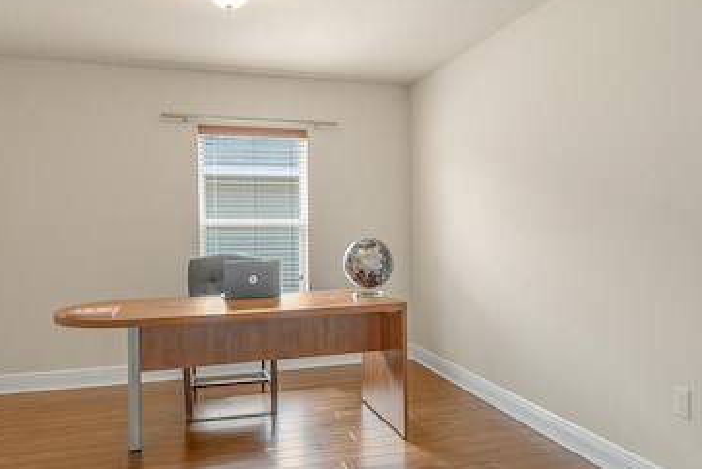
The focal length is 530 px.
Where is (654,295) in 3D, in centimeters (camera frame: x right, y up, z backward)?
(132, -26, -226)

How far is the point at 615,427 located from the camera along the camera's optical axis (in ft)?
8.07

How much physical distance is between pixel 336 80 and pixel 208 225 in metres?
1.61

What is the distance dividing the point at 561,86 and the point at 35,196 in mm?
3607

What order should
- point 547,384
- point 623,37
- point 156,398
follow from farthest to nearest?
1. point 156,398
2. point 547,384
3. point 623,37

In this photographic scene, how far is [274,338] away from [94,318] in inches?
36.1

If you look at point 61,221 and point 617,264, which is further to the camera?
point 61,221

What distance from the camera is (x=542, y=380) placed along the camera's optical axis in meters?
2.96

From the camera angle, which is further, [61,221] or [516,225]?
[61,221]

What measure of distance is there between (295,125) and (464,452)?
2.82m

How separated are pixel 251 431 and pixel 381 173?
243 centimetres

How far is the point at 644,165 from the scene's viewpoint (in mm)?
2279

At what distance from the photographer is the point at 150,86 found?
4.06 meters

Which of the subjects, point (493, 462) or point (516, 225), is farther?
point (516, 225)

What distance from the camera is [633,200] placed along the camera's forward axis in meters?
2.35

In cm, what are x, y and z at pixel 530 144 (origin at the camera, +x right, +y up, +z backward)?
(105, 52, -305)

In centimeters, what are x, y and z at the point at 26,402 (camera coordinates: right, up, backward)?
(-220, -114, -361)

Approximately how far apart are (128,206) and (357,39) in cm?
212

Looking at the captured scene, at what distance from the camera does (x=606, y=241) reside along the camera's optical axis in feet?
8.22

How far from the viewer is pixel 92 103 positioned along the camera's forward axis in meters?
3.96

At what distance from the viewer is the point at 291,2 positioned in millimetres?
2939

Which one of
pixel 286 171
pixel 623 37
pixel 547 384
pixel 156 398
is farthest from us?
pixel 286 171

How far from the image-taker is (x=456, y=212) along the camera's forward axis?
3911 millimetres
